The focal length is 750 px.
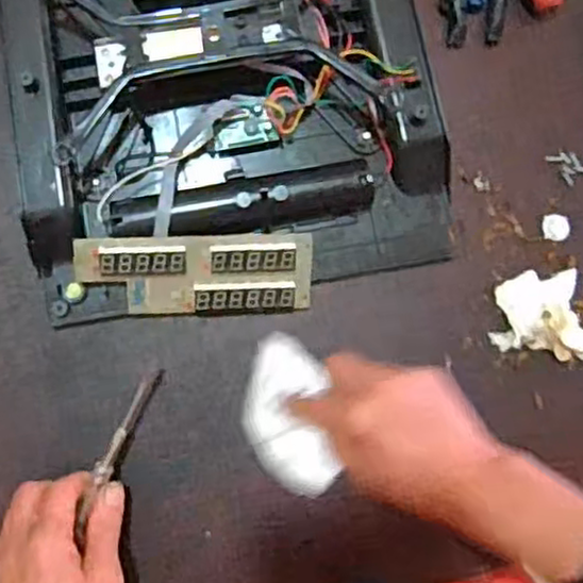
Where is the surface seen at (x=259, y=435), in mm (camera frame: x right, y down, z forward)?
(-27, 102, 592)

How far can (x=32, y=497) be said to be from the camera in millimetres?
545

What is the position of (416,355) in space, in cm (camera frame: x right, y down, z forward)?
(9.5, 4.5, 62.8)

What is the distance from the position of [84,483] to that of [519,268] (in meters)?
0.371

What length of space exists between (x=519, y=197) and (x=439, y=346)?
139 millimetres

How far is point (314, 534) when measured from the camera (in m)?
0.624

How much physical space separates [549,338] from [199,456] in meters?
0.286

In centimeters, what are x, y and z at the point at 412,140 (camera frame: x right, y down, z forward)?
(9.4, -12.0, 59.2)

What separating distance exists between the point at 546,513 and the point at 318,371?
0.186 m

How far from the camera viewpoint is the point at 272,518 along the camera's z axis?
621mm

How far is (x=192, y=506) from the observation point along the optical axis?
2.006 ft

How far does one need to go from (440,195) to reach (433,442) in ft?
0.623

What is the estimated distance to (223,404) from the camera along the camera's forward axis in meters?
0.617

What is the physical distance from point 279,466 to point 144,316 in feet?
0.489

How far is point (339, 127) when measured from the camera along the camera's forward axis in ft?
1.974

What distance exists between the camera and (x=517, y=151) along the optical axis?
64.2cm

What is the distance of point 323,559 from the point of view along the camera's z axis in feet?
2.044

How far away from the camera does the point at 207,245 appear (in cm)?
57.3
